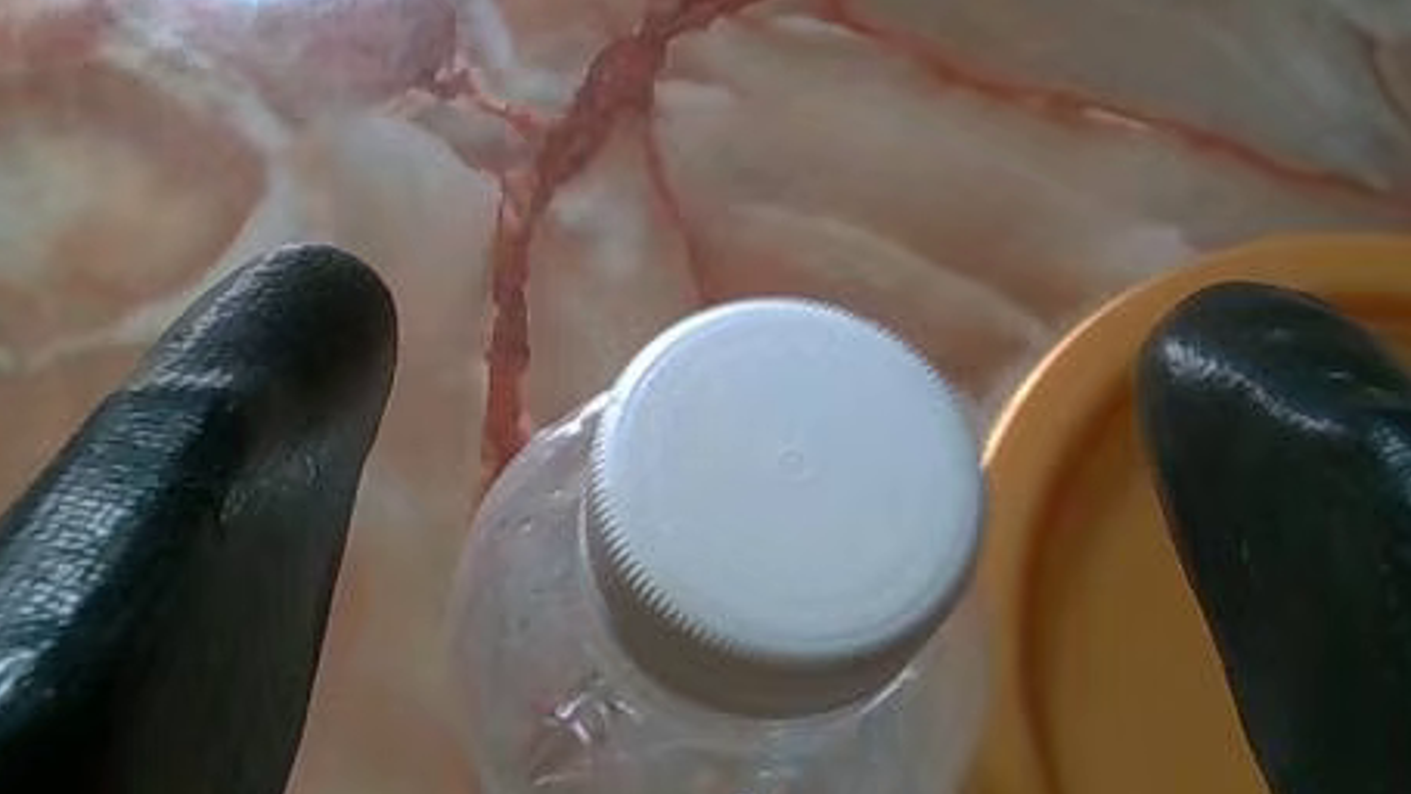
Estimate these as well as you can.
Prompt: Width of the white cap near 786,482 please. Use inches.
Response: 1.0 inches

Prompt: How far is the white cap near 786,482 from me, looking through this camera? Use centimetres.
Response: Roughly 8.5 centimetres.

